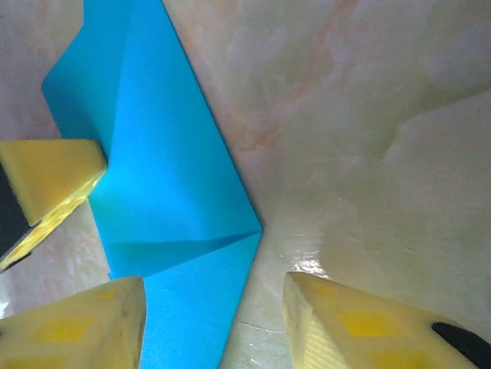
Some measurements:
Gripper needs to go left or right to reach the paper at (178, 225)? Left.
Determine the axial distance between the fingertips and the paper at (178, 225). 0.04 meters.
